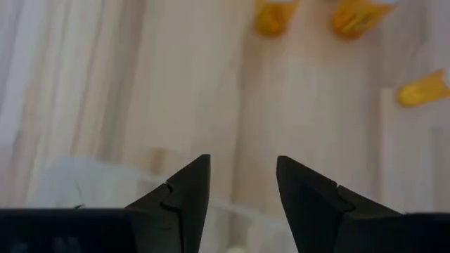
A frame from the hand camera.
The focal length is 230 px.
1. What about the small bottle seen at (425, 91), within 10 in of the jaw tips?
Yes
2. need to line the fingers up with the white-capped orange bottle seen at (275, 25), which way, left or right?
right
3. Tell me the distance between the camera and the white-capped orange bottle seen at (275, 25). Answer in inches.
9
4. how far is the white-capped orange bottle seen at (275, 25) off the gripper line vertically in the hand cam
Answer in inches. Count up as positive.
3
